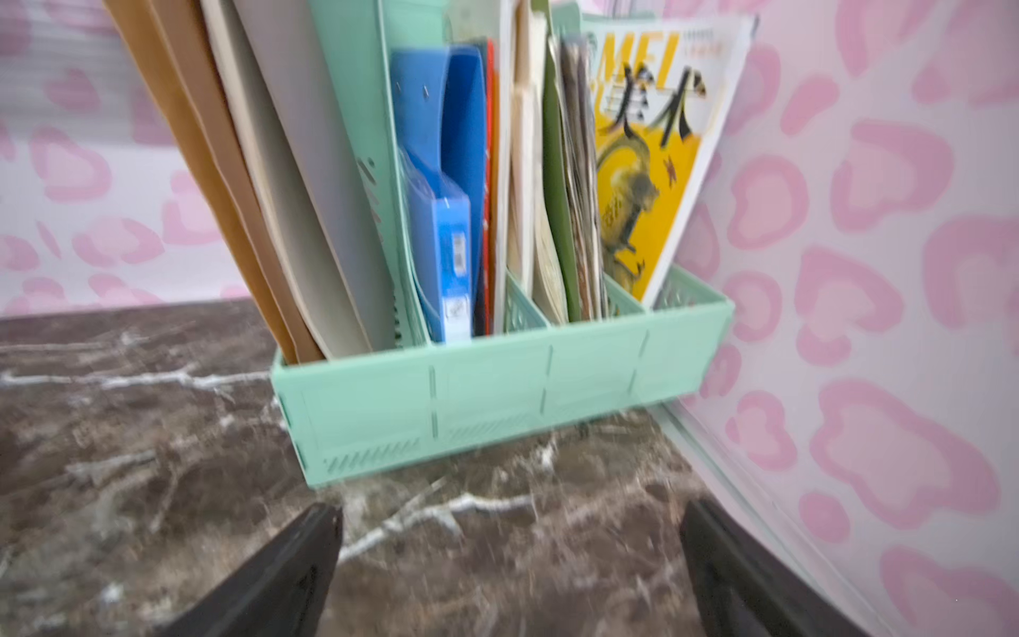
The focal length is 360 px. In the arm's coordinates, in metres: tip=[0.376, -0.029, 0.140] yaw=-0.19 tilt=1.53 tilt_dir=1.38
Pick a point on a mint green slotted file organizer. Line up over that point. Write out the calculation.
Mint green slotted file organizer: pixel (496, 387)
Spot straight below the gripper: below the picture
Gap right in the picture ≈ -0.005 m
Gap up in the picture ≈ 0.131 m
Picture right, in the arm's axes = (cos(yaw), sin(yaw)) = (cos(-0.19), sin(-0.19)) = (0.982, -0.189)
Picture up, in the arm's axes = (-sin(yaw), cos(yaw)) = (0.189, 0.982)
Move = gap right × picture right + gap up × picture up = -0.005 × (0.982, -0.189) + 0.131 × (0.189, 0.982) = (0.020, 0.130) m
Target = tip + move = (0.376, -0.029) + (0.020, 0.130) = (0.396, 0.101) m
Length of the move = √(0.020² + 0.130²) = 0.132 m
Lined up before moving (within 0.02 m)? 0.132 ≥ 0.02, so no
